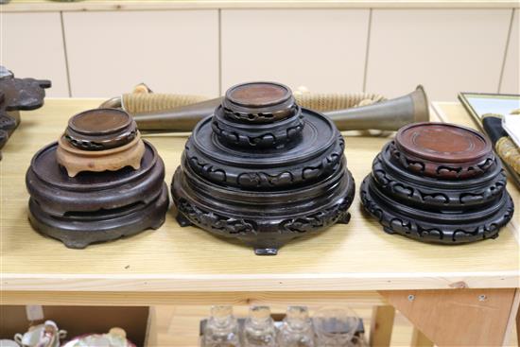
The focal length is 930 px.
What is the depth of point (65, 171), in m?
1.392
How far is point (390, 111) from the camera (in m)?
1.705
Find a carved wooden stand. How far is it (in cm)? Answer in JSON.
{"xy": [263, 169], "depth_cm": 133.6}
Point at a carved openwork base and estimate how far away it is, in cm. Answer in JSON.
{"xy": [263, 213], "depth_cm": 134.9}
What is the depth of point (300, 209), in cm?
135.7
